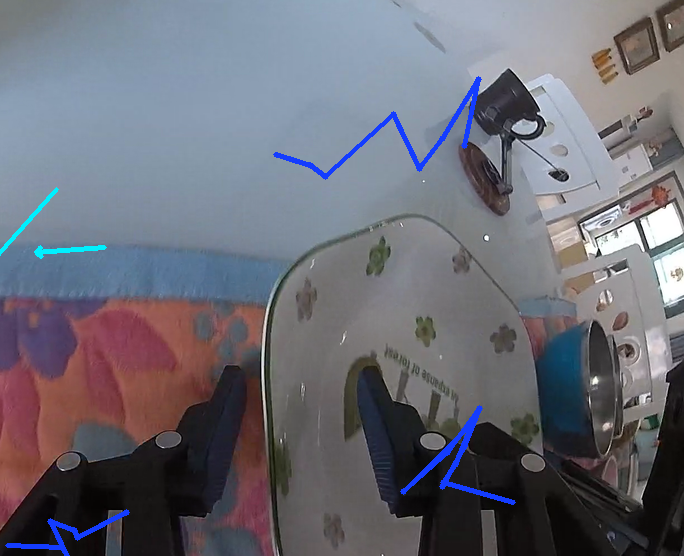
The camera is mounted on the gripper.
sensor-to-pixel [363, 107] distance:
250 mm
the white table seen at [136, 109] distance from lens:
131 mm
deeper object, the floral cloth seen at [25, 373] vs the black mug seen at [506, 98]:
the black mug
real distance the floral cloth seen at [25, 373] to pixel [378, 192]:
207 mm
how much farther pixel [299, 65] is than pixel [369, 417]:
129 mm
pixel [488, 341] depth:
194 mm
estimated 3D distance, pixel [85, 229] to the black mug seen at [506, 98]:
495 mm
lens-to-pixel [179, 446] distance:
68 mm
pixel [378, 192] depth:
215 mm
